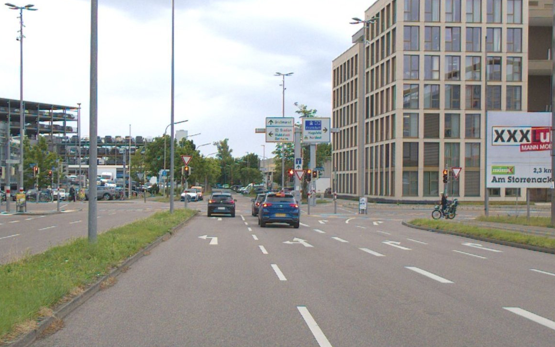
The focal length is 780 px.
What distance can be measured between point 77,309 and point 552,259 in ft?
45.4

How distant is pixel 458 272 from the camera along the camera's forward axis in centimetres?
1566

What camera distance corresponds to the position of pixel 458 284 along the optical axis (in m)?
13.6

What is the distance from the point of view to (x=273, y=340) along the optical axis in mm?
8073

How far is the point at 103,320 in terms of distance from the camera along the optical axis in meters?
8.99

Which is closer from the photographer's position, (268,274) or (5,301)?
(5,301)

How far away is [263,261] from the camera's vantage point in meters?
17.1

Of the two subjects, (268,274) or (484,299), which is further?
(268,274)

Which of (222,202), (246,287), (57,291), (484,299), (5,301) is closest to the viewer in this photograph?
(5,301)

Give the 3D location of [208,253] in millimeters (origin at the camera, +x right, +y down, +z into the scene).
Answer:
(-1650, 1849, 18624)

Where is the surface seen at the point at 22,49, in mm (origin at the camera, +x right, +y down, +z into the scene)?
(-18547, -8568, 55837)

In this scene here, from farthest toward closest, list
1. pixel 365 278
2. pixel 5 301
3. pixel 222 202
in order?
1. pixel 222 202
2. pixel 365 278
3. pixel 5 301

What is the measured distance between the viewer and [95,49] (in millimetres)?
16980

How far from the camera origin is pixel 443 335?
28.2 ft

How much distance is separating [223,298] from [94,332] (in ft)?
10.1

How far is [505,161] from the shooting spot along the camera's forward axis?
46.4 metres

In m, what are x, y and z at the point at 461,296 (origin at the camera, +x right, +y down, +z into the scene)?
(2.80, 1.79, 11.96)

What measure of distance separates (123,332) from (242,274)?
20.3ft

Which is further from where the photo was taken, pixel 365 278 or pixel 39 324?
pixel 365 278

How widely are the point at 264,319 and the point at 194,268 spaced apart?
5.96 m

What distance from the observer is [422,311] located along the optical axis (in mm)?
10210

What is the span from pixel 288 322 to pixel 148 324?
1.64m

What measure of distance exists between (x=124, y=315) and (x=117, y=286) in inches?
110
